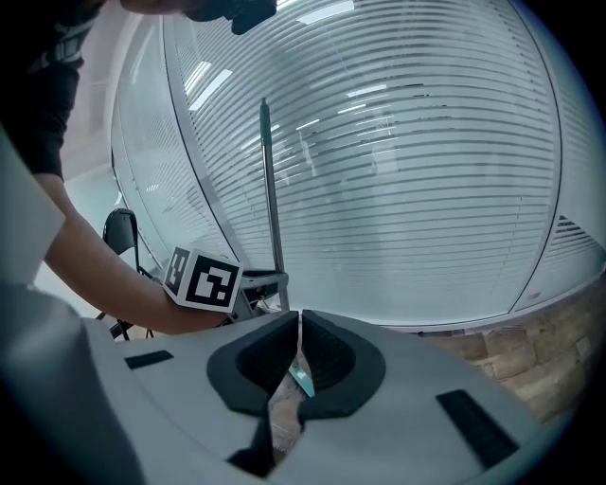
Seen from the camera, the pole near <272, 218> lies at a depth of 26.3cm.
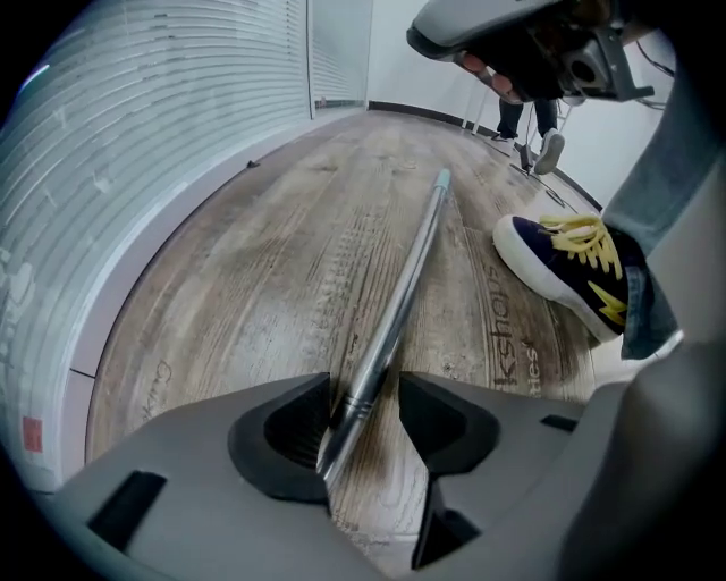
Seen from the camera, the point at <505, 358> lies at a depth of 12.8cm.
